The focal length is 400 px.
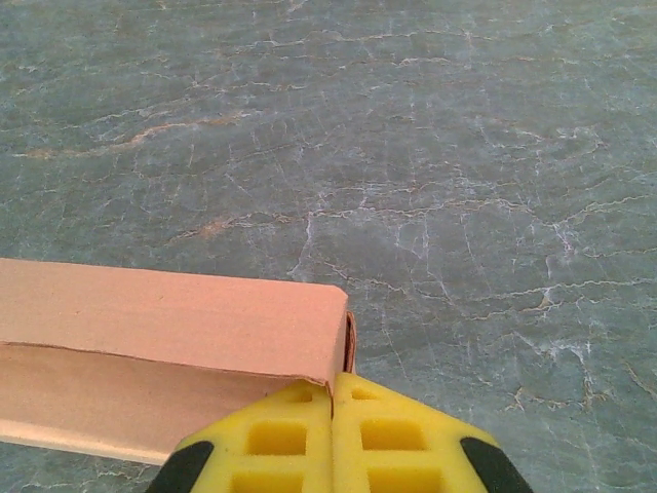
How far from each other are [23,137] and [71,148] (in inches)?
1.94

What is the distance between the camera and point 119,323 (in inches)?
3.86

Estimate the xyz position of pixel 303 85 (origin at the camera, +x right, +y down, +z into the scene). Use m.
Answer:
(-0.023, -0.126, 0.320)

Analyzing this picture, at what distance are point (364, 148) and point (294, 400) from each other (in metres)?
0.22

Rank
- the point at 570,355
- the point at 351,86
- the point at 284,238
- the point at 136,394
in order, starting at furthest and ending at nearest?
the point at 351,86
the point at 284,238
the point at 570,355
the point at 136,394

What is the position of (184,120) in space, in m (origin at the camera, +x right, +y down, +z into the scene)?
(-0.115, -0.095, 0.309)

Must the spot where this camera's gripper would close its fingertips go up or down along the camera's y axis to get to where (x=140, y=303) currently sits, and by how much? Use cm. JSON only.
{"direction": "up", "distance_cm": 1.9}

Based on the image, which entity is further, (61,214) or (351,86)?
(351,86)

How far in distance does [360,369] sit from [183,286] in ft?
0.38

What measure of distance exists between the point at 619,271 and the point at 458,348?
0.330ft

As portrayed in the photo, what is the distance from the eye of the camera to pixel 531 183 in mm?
251

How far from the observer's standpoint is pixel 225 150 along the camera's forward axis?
0.29 metres

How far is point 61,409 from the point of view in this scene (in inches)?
4.36

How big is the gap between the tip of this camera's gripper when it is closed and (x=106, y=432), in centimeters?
6.8

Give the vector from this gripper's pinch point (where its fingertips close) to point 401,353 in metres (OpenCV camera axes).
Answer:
(0.034, 0.020, 0.108)

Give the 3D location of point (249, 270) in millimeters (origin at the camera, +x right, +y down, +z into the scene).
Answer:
(-48, 16, 234)

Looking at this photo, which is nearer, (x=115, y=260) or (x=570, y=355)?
(x=570, y=355)

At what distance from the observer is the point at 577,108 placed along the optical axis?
0.28 m

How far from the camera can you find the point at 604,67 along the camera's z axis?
11.97 inches

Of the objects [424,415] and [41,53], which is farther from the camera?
[41,53]

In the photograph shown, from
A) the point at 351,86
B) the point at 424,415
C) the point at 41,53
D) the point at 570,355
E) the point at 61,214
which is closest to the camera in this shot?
the point at 424,415

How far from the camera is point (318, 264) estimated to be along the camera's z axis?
0.23m

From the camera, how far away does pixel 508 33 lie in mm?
336

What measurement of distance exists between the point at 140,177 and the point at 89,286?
7.56 inches

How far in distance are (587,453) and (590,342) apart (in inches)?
2.03

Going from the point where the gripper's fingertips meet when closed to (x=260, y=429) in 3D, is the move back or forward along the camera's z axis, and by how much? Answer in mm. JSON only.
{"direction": "back", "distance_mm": 23}

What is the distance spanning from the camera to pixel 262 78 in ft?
1.08
